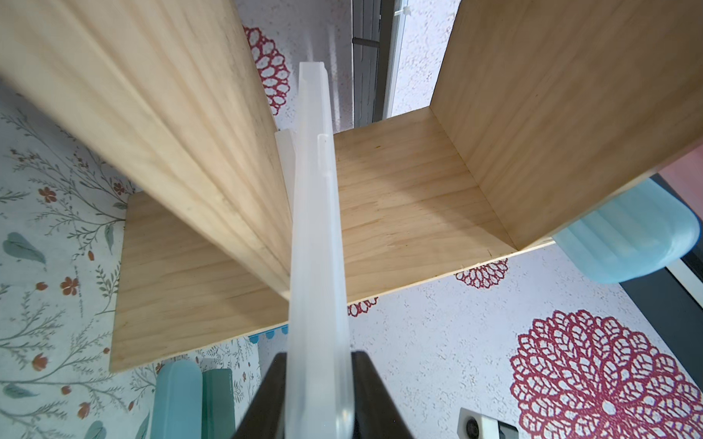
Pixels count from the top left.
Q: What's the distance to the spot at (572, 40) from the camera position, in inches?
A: Around 6.7 inches.
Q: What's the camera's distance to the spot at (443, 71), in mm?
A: That's 302 millimetres.
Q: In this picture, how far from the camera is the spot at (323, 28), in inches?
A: Its depth is about 14.8 inches.
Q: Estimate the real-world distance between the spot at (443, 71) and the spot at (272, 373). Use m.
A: ~0.328 metres
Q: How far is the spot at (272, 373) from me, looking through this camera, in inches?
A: 3.0 inches, roughly.
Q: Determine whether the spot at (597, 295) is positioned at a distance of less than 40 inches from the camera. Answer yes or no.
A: Yes
